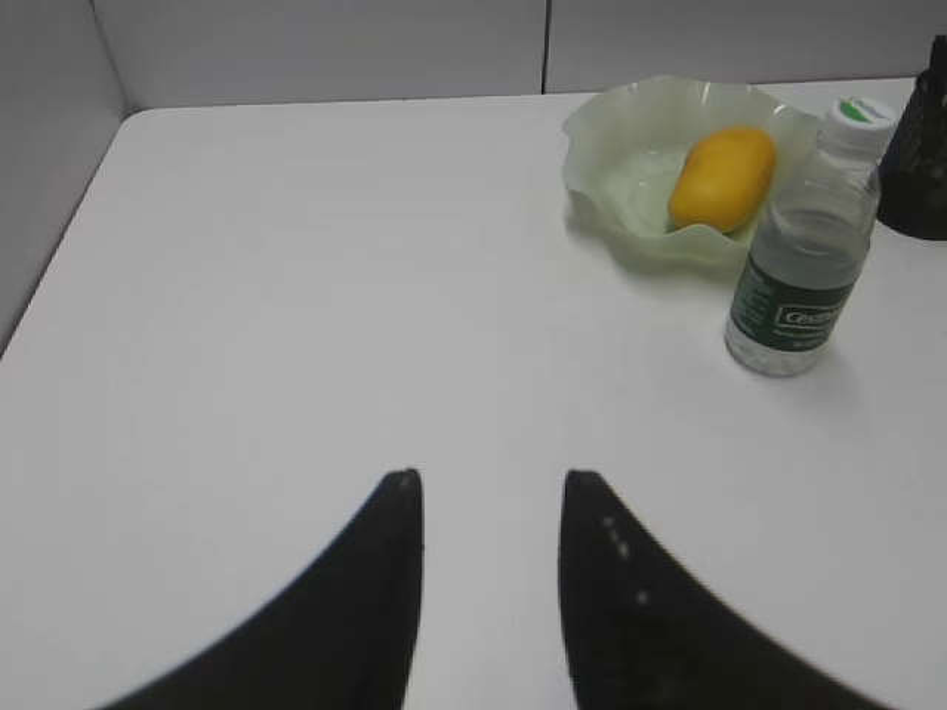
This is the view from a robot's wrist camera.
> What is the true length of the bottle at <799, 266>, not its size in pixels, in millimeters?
170mm.
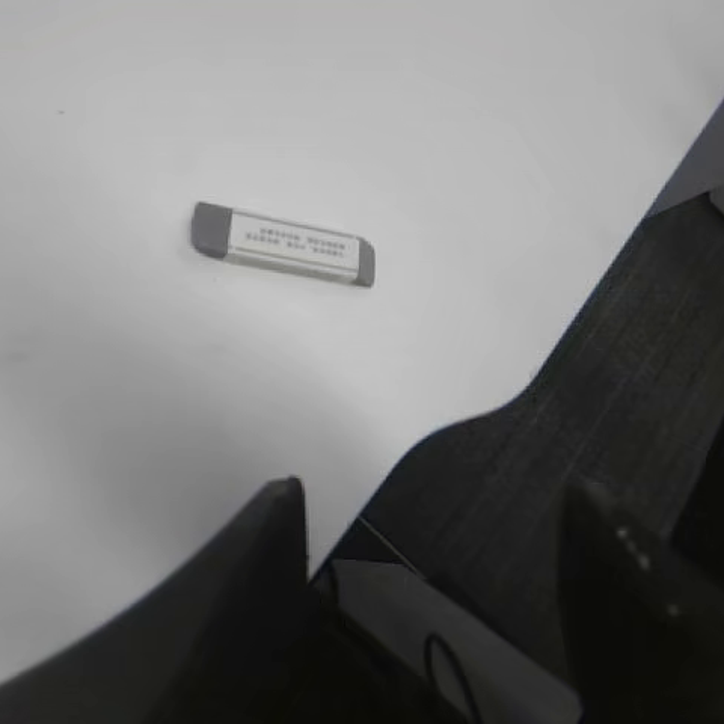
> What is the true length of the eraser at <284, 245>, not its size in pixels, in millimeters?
64mm.
